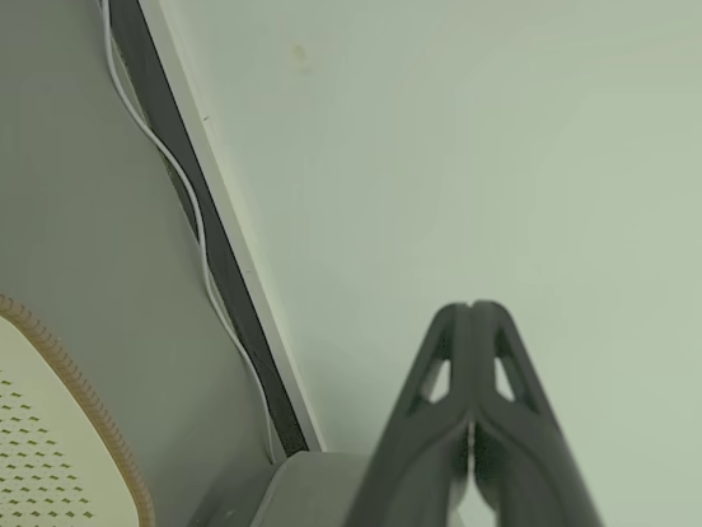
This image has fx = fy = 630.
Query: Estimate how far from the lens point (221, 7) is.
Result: approx. 24.1 inches
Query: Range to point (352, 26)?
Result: approx. 23.1 inches
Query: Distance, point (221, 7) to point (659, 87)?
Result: approx. 16.1 inches
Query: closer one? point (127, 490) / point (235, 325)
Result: point (127, 490)
